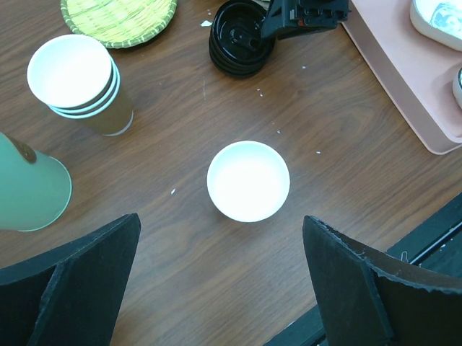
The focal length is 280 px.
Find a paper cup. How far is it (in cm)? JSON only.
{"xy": [69, 70], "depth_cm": 29.8}
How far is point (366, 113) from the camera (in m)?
0.42
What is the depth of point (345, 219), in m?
0.38
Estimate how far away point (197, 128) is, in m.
0.41
